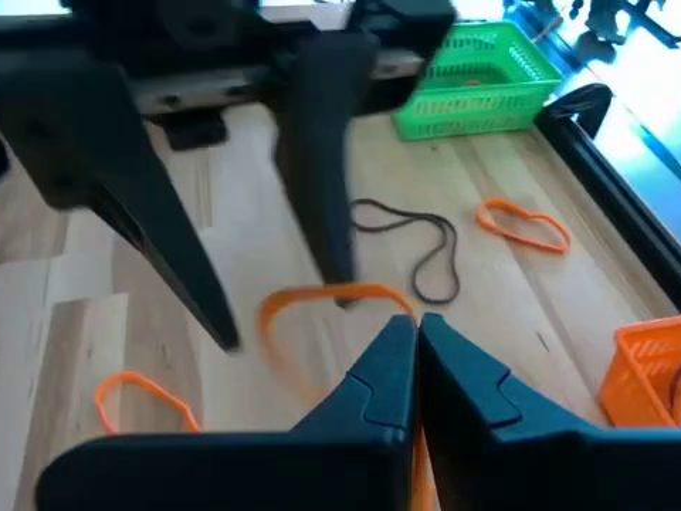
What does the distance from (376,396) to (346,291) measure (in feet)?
0.226

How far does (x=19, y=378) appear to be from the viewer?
0.892 ft

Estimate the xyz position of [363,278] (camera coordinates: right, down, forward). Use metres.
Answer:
(0.017, 0.016, 0.317)

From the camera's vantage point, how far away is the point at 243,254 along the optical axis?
12.96 inches

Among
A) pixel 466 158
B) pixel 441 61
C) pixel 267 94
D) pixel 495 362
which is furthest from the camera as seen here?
pixel 441 61

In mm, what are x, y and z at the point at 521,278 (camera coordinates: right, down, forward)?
(129, 17, 318)

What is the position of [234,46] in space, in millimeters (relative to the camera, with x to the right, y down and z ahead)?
(-33, -65, 146)

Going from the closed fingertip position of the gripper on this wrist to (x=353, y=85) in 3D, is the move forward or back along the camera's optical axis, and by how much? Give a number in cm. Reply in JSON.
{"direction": "forward", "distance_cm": 3.5}

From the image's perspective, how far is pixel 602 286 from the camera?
31.4 cm

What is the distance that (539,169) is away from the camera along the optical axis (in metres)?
0.391

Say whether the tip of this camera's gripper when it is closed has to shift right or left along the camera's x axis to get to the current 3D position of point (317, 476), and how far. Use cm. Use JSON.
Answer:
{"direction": "left", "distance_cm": 2.1}

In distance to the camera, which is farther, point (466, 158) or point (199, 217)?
point (466, 158)

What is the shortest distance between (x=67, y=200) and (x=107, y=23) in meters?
0.053

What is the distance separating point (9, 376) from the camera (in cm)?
27.2

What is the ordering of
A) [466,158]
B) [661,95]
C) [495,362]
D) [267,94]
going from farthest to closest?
[661,95] > [466,158] > [267,94] > [495,362]

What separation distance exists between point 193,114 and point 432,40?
0.090 metres

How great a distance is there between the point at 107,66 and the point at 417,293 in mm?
233

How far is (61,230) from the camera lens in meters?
0.341

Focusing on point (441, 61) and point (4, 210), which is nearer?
point (4, 210)

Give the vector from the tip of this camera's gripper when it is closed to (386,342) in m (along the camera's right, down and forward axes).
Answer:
(-0.011, -0.002, -0.022)

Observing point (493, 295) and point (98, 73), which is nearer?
point (98, 73)

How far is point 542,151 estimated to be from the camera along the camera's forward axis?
0.408 m

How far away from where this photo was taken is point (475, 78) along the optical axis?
470 mm

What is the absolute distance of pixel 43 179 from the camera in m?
0.133

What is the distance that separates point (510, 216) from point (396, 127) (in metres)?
0.136

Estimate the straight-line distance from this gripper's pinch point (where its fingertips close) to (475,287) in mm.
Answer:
218

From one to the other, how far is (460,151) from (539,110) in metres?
0.084
